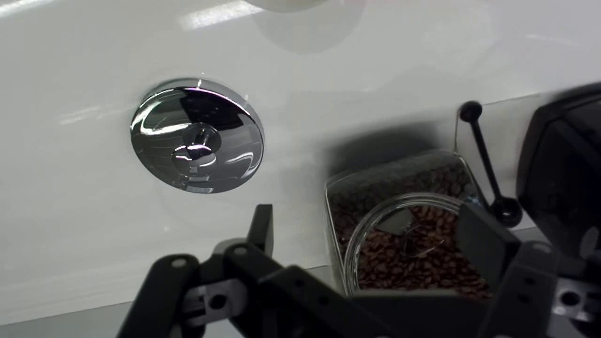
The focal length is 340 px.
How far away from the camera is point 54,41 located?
0.292m

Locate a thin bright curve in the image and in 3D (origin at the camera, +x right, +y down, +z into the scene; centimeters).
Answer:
(430,250), at (12.9, 8.1, 34.8)

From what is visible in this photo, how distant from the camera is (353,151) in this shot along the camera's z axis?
373 millimetres

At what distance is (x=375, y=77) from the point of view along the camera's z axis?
320 millimetres

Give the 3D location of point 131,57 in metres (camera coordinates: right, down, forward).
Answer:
(-0.150, -0.099, 0.301)

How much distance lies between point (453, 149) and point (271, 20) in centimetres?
23.4

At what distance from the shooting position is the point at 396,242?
330mm

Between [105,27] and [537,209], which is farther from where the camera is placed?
[537,209]

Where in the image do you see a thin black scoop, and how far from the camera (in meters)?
(483, 150), 0.373 meters

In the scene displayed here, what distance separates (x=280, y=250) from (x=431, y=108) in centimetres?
27.1

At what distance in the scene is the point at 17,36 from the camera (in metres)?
0.289

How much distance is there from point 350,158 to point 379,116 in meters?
0.058

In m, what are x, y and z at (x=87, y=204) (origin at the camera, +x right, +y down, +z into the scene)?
(-0.257, 0.040, 0.412)

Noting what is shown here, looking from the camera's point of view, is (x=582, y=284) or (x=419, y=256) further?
(x=419, y=256)

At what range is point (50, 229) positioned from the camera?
1.435 feet

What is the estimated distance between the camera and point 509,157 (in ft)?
1.266

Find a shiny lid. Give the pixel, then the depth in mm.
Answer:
(197, 136), 335 mm

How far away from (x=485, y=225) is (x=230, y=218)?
343 millimetres

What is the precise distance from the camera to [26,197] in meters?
0.401

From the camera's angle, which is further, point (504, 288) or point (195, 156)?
point (195, 156)
